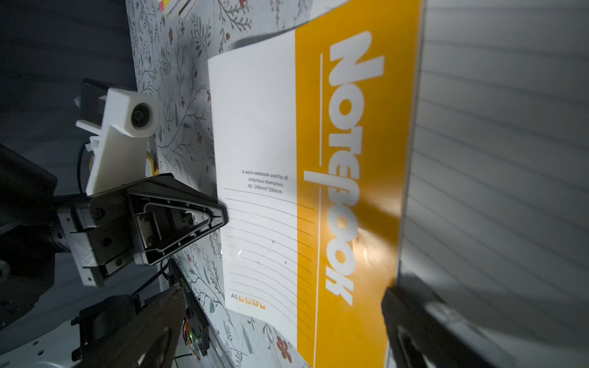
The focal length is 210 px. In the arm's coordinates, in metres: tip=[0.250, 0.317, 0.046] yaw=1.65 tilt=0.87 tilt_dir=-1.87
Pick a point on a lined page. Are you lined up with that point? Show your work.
Lined page: pixel (495, 231)
Where the gripper would land if lowered straight down: (333, 266)
Gap right in the picture ≈ 0.061 m
Gap up in the picture ≈ 0.039 m
Picture right, in the arm's axes = (cos(yaw), sin(yaw)) = (cos(1.65), sin(1.65)) = (-0.079, 0.997)
Picture up, in the arm's axes = (-sin(yaw), cos(yaw)) = (-0.997, -0.079)
Move = gap right × picture right + gap up × picture up = 0.061 × (-0.079, 0.997) + 0.039 × (-0.997, -0.079) = (-0.044, 0.058) m
Target = tip + move = (0.250, 0.317) + (-0.044, 0.058) = (0.206, 0.375) m
Length of the move = √((-0.044)² + 0.058²) = 0.073 m
Lined up (within 0.02 m)? 0.073 ≥ 0.02, so no
